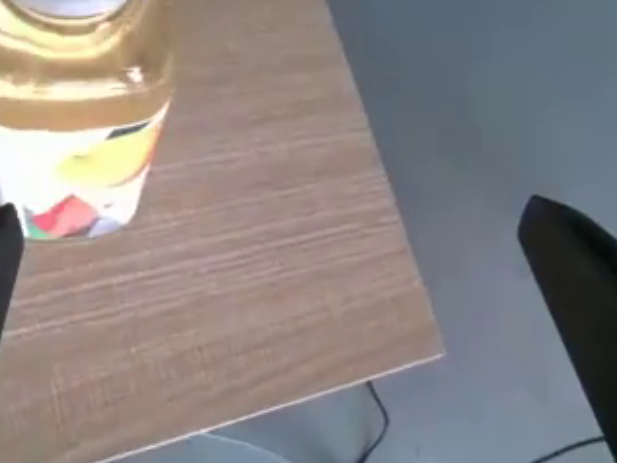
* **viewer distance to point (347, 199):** 32.7 centimeters
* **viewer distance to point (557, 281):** 11.6 centimeters
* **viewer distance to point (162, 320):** 27.4 centimeters
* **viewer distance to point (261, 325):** 29.3 centimeters
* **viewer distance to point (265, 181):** 30.9 centimeters
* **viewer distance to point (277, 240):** 30.6 centimeters
